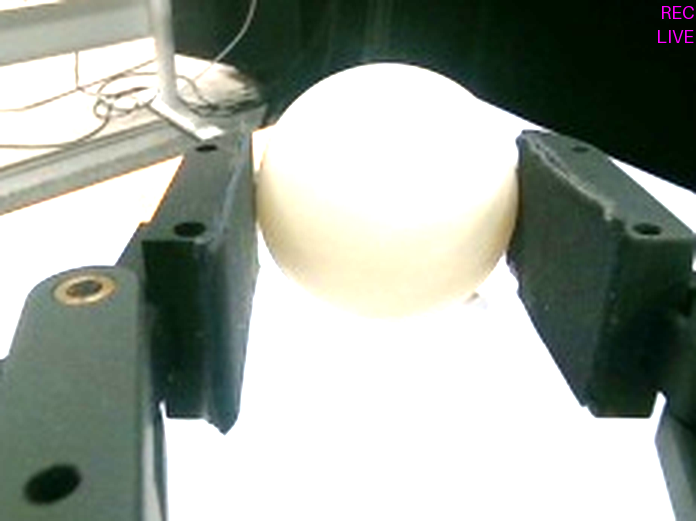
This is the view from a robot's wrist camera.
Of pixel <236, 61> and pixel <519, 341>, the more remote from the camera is pixel <236, 61>.
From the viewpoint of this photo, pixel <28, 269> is 426mm away.
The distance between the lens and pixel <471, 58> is 1626mm.
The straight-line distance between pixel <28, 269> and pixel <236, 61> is 1835mm.
